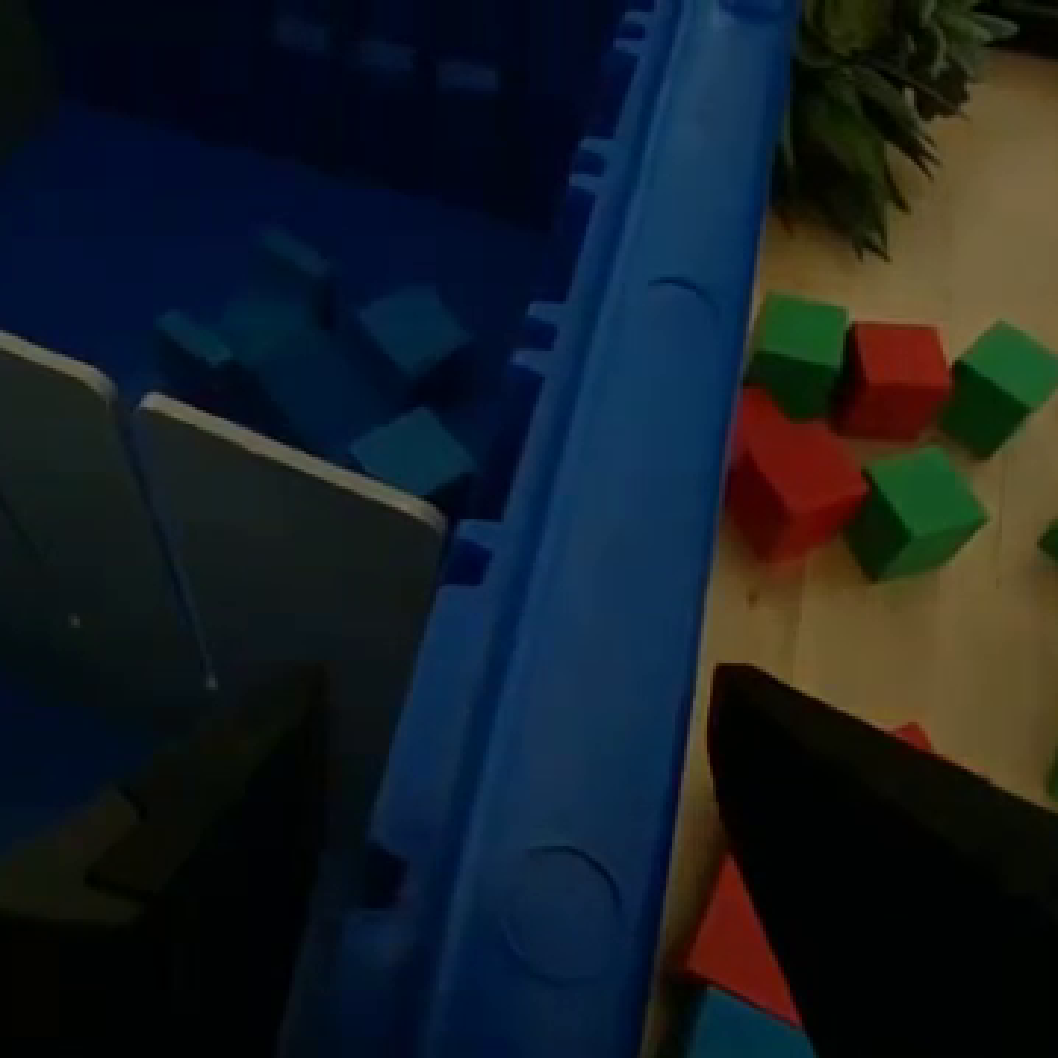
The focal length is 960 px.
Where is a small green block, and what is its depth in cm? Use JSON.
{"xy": [1009, 372], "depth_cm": 32.6}
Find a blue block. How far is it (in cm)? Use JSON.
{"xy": [408, 455], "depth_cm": 26.9}
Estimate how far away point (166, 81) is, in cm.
35.6
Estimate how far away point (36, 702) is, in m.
0.256
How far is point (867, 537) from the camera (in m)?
0.310
